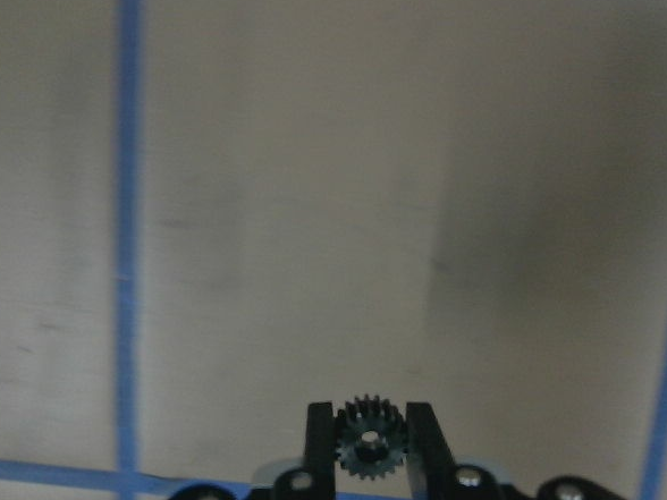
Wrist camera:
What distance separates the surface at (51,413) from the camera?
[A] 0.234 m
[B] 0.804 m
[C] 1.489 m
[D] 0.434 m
A
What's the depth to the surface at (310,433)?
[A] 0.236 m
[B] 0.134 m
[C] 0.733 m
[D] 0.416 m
B
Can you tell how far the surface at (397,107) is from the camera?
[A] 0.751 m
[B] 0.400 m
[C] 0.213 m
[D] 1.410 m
C
